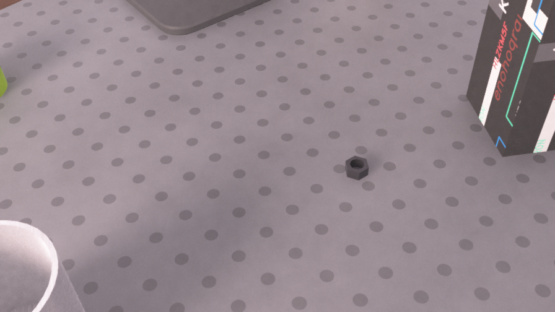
Which one is more in the foreground, point (184, 36) or point (28, 280)?
point (28, 280)
How far are point (28, 280) and the nut seen at (357, 163) from each other in mm? Digits only.
243
Can you tell how far the nut seen at (357, 163) is from the camera in mm? Digits only.
460
Give the 3D distance separating point (453, 50) and point (497, 241). In mm, please. Digits only.
225
